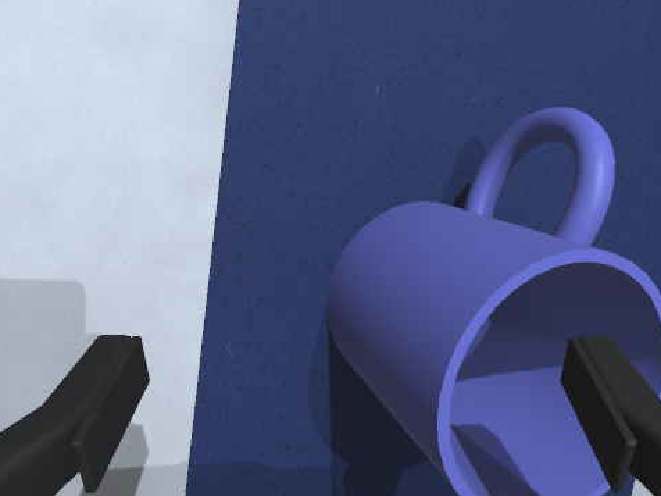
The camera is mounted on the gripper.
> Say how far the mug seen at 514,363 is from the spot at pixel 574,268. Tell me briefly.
About 50 mm, straight-line.
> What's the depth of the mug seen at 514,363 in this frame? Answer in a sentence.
The camera is 195 mm from the mug seen at 514,363.
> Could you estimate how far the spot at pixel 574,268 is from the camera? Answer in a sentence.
The spot at pixel 574,268 sits about 160 mm away.
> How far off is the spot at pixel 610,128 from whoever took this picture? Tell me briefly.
218 mm or so.
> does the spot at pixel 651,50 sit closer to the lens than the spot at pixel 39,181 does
No.
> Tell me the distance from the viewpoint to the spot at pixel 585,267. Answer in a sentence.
The depth is 153 mm.
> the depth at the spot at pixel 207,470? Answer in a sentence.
The camera is 195 mm from the spot at pixel 207,470.
